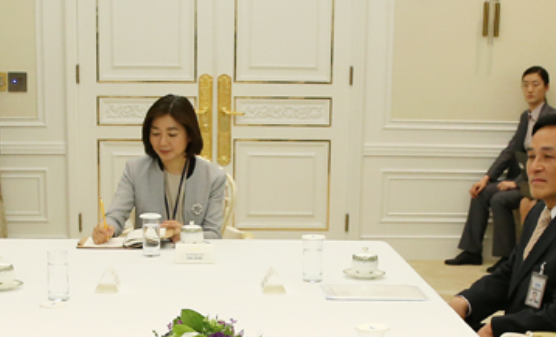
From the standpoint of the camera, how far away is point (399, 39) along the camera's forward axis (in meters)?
6.14

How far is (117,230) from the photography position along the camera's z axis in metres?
3.82

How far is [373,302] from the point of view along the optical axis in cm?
266

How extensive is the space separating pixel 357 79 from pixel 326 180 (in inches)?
28.3

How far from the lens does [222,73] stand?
6.02m

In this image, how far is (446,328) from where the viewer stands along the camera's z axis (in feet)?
7.95

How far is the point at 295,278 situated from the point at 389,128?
3.41 meters

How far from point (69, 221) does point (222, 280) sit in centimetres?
337

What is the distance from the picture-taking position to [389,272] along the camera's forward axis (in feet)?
10.1

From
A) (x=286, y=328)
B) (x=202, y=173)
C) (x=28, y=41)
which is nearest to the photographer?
(x=286, y=328)

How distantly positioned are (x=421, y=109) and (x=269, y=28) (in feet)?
3.90

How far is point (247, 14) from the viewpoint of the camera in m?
5.99

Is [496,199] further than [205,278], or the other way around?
[496,199]

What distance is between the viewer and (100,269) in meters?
2.99

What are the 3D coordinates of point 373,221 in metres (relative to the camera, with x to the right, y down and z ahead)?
(0.66, 0.37, 6.28)

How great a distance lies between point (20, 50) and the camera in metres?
5.86

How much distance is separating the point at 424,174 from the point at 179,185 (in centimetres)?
274

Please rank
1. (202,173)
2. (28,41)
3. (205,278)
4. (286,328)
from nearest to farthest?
(286,328), (205,278), (202,173), (28,41)

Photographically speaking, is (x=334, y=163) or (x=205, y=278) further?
(x=334, y=163)

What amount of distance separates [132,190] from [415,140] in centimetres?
280

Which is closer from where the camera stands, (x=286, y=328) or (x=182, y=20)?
(x=286, y=328)

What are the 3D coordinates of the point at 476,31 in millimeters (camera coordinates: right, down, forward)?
(1332, -923, 6208)

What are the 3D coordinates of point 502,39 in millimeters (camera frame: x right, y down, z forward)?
(1511, -871, 6228)
